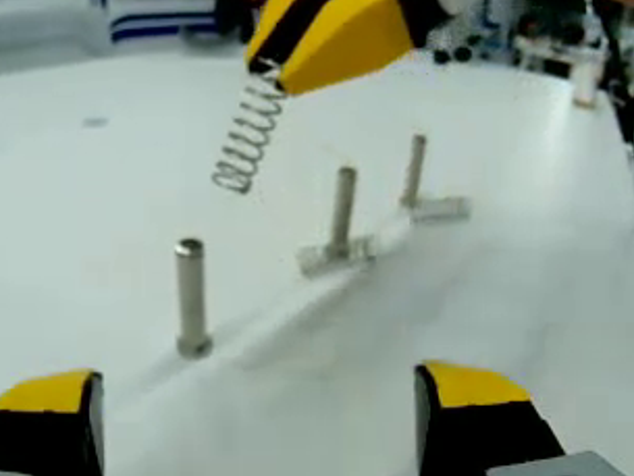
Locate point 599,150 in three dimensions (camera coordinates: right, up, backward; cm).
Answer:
(45.8, 11.6, -59.3)

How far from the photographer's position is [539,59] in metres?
4.95

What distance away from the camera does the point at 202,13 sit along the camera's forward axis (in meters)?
2.41

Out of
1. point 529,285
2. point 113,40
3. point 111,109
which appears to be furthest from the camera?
point 113,40

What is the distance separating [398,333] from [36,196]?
0.29 metres

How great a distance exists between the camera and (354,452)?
6.35 inches

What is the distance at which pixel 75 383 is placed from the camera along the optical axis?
0.09 m

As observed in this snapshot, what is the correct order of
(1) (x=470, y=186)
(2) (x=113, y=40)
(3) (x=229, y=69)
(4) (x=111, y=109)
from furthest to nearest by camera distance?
1. (2) (x=113, y=40)
2. (3) (x=229, y=69)
3. (4) (x=111, y=109)
4. (1) (x=470, y=186)

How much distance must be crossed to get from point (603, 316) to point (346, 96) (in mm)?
581

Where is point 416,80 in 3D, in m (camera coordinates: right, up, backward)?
(0.241, 0.357, -0.964)

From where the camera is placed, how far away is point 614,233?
34.0 centimetres

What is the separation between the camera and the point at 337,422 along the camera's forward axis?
17.3cm

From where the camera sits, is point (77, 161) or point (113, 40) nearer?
point (77, 161)

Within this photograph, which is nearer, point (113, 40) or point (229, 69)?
point (229, 69)

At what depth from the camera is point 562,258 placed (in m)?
0.30

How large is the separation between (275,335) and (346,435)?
0.07 m

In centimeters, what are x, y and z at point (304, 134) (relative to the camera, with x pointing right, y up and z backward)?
(-1.4, 12.1, -50.8)

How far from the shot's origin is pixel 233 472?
14.6 cm

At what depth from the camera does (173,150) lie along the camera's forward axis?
422 mm

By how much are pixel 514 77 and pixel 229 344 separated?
1.37 meters

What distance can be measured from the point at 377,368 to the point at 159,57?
106.5cm

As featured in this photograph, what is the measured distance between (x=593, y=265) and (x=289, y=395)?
25.4 cm

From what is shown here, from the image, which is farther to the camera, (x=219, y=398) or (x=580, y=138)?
(x=580, y=138)
